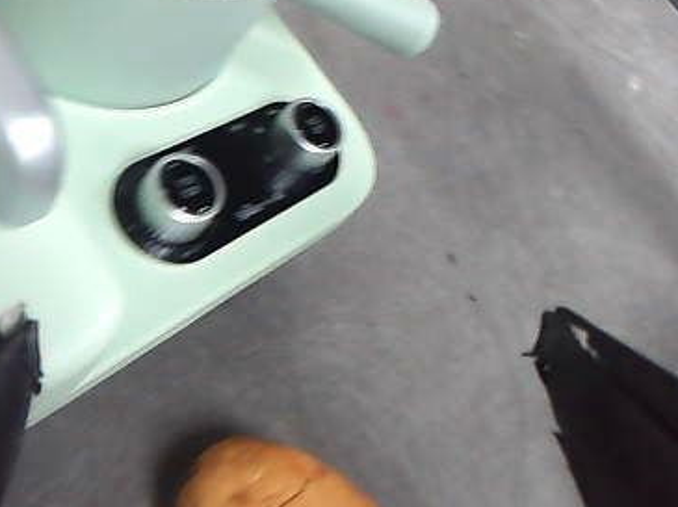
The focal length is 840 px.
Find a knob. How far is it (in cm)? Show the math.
Location: (184, 192)
Edge pixels: (148, 227), (211, 164)
Size in the image = sqrt((211 - 148)^2 + (227 - 164)^2) = 89 px
True size ≈ 3.7 cm
Distance from the camera = focal length * true size / size in the image = 840 * 3.7 / 89 = 34.9 cm
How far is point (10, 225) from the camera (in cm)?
28.1
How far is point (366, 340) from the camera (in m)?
0.447
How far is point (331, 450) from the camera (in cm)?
40.0
